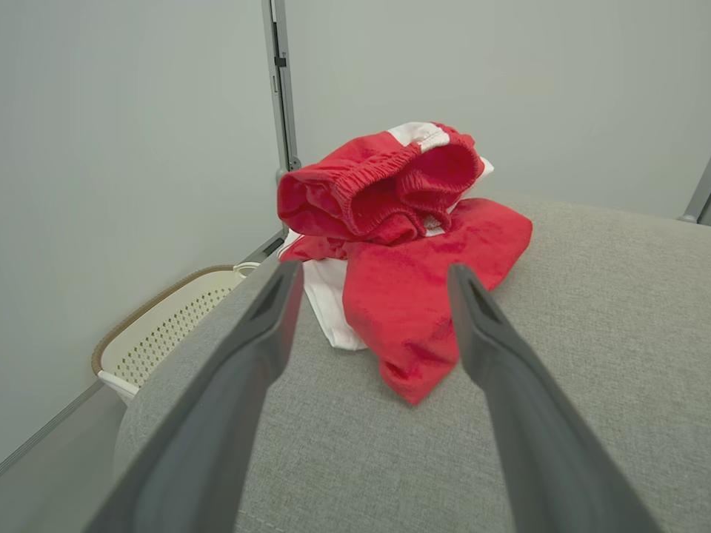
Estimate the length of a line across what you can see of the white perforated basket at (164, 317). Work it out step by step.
Actual size ≈ 26.6 cm
Opposite edges: (104, 382), (213, 266)
Apparent size = √((213 - 104)² + (382 - 266)²) = 159 px
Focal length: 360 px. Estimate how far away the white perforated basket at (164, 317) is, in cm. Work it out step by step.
Distance = focal length · actual size / apparent size = 360 · 26.6 / 159 = 60.2 cm
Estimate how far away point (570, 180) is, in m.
0.81
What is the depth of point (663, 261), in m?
0.36
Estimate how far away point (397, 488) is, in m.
0.20
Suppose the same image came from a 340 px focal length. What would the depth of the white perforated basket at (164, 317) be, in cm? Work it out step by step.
Distance = focal length · actual size / apparent size = 340 · 26.6 / 159 = 56.9 cm
